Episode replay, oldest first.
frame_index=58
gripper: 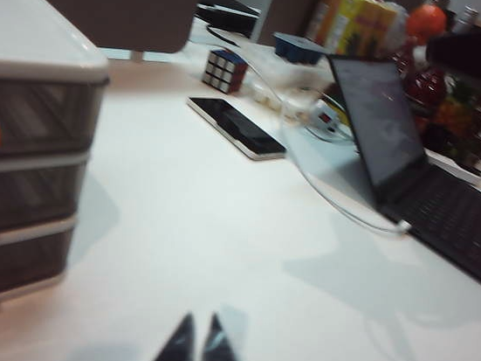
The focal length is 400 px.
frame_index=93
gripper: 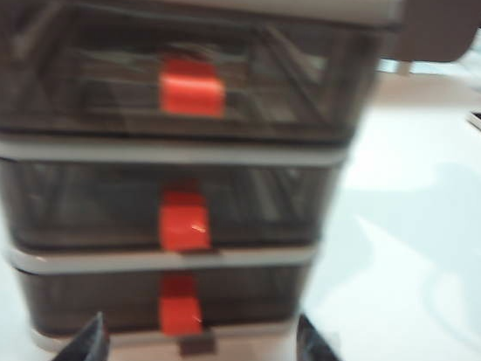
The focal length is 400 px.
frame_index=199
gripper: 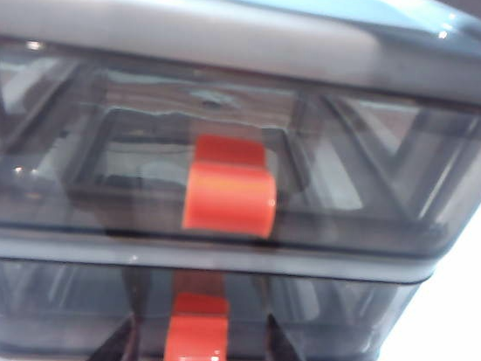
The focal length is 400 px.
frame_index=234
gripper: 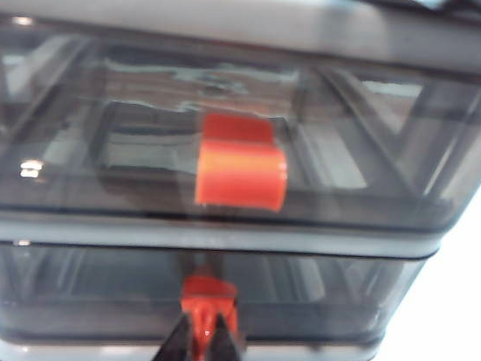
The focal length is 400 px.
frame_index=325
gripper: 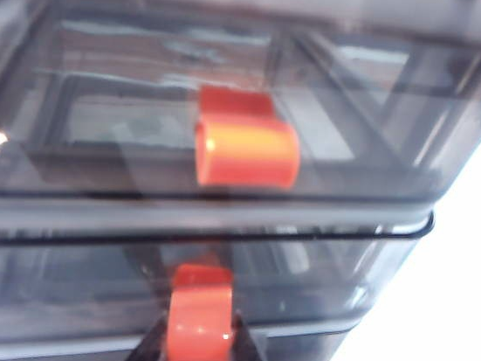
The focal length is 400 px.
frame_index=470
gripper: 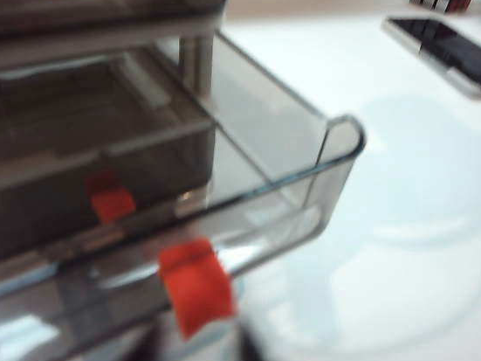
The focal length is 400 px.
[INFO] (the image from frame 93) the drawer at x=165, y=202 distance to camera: 14.0cm
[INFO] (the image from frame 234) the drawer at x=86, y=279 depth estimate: 9.9cm
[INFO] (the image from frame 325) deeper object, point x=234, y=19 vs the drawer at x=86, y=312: The drawer at x=86, y=312
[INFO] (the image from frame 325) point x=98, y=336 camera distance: 11.2cm
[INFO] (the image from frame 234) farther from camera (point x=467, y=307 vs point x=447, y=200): Point x=467, y=307
